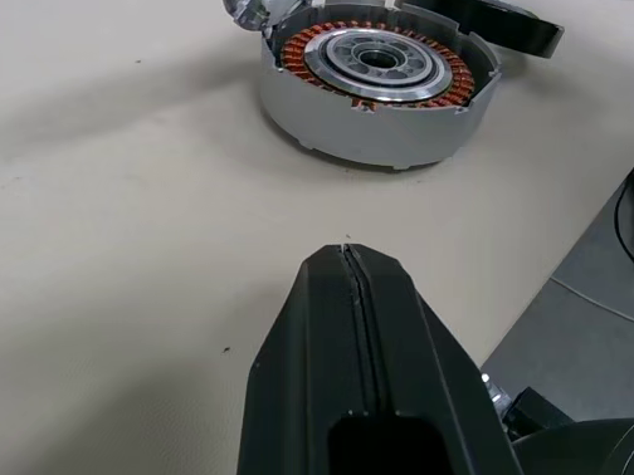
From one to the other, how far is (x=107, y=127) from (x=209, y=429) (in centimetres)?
12.3

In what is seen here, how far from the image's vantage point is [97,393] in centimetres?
11.4

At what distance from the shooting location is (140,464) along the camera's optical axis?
0.344 ft

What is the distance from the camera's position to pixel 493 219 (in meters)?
0.172

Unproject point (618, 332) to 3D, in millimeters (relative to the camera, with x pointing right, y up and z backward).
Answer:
(620, -196, -1040)

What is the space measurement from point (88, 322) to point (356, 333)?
0.087m

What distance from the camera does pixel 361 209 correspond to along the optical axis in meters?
0.168

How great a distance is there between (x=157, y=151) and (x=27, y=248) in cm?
5.6

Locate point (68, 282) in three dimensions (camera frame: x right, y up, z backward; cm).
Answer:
(-6.8, -1.2, -13.4)

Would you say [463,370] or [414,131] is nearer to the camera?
[463,370]

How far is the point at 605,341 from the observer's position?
1.021 metres

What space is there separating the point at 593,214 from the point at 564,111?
75 millimetres

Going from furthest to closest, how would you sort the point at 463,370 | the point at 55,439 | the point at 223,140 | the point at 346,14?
the point at 346,14, the point at 223,140, the point at 55,439, the point at 463,370

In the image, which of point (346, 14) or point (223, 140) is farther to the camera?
point (346, 14)

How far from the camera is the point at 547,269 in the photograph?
0.159 meters

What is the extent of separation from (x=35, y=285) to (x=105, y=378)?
0.037m

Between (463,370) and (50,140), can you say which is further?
(50,140)

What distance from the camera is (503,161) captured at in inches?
7.81

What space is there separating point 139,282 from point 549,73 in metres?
0.231

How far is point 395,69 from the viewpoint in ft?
0.631

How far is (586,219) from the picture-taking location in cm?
18.1

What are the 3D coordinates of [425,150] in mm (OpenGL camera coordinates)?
(39, 31, -177)

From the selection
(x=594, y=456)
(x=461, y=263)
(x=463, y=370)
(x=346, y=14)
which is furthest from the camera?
(x=594, y=456)
